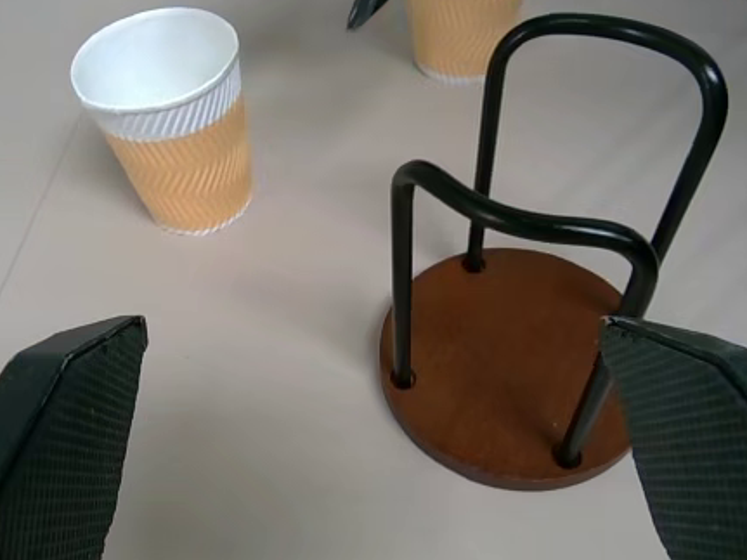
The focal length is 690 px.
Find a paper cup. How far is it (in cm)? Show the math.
Pixel: (155, 75)
Edges: (149, 12), (173, 231)
Size in pixels = √((173 − 149)² + (231 − 12)²) = 220 px
Physical size ≈ 10.1 cm
Distance = focal length × physical size / size in pixels = 690 × 10.1 / 220 = 31.7 cm
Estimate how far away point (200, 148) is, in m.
0.29
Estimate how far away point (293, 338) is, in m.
0.29
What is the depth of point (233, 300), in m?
0.31
